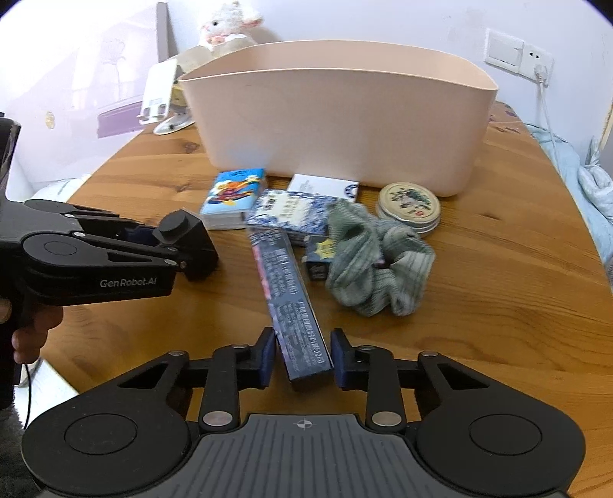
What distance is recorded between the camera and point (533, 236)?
0.694 feet

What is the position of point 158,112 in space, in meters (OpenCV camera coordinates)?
(-0.238, -0.261, 0.378)

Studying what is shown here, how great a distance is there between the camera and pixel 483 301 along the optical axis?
179 mm

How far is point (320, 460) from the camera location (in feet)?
0.15

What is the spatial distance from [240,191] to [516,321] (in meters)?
0.25

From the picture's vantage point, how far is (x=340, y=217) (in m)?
0.17

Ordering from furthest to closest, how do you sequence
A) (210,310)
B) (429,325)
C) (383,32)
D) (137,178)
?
(383,32) → (137,178) → (210,310) → (429,325)

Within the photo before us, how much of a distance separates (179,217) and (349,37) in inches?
23.47

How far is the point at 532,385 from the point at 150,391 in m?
0.21

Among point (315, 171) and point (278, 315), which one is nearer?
point (278, 315)

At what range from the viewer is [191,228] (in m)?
0.19

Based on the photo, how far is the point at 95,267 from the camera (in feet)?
0.33

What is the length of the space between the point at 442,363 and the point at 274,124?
0.712 feet

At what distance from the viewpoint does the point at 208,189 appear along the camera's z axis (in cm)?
29.0

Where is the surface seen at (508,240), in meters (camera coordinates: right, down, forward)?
(0.188, -0.027, 0.211)

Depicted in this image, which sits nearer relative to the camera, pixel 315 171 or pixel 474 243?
pixel 474 243

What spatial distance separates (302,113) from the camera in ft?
0.67

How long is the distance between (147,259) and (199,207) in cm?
14.9

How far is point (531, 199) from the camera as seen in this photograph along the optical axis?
0.24 meters

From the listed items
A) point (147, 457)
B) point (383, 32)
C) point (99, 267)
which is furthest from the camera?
point (383, 32)

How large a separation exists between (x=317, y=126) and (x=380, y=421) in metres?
0.21

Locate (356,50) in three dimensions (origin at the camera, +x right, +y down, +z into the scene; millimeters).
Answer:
(71, -292, 292)

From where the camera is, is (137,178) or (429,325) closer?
(429,325)
